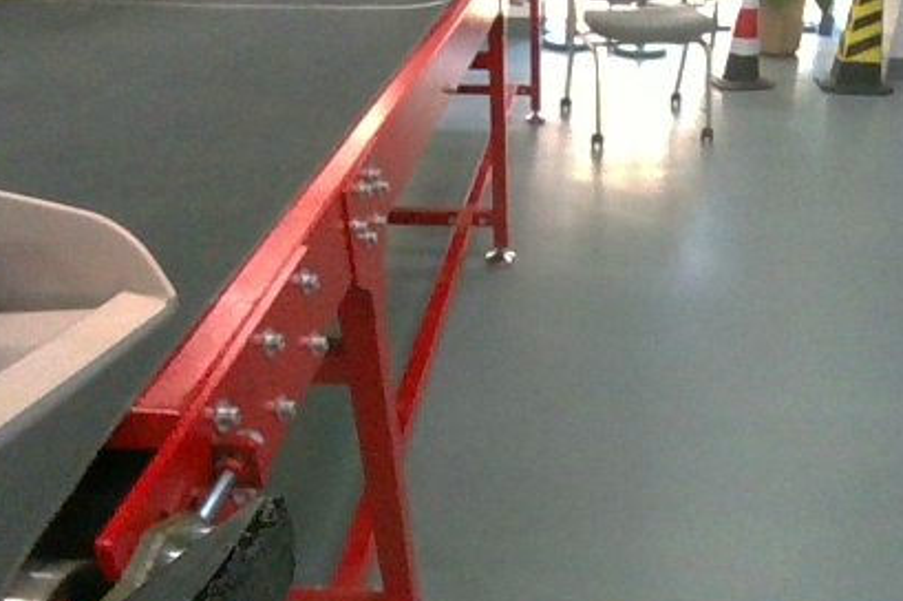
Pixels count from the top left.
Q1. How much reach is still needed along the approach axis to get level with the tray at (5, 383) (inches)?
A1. Roughly 5.9 inches

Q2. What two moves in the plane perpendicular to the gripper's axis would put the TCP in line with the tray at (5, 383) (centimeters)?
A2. Left: 18.5 centimeters and down: 8.0 centimeters

